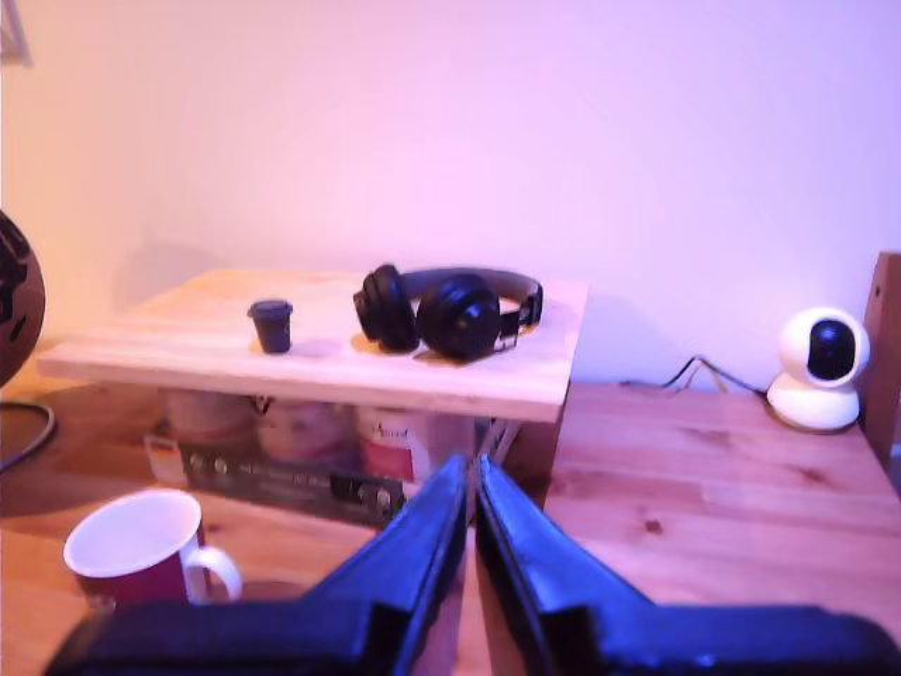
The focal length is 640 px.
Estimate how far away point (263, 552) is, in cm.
52.7
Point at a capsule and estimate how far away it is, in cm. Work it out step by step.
Location: (272, 326)
Edges: (270, 299), (270, 354)
Size in pixels = 354 - 299 = 55 px
Actual size ≈ 4.7 cm
Depth = focal length × actual size / size in pixels = 640 × 4.7 / 55 = 54.7 cm
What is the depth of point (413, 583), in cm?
8.2
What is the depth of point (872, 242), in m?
0.655
